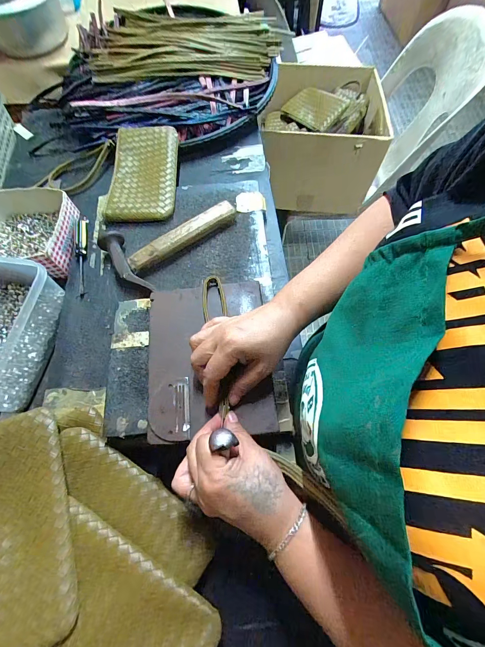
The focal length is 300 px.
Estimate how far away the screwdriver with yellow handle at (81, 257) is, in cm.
45.7
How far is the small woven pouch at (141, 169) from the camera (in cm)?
51.0
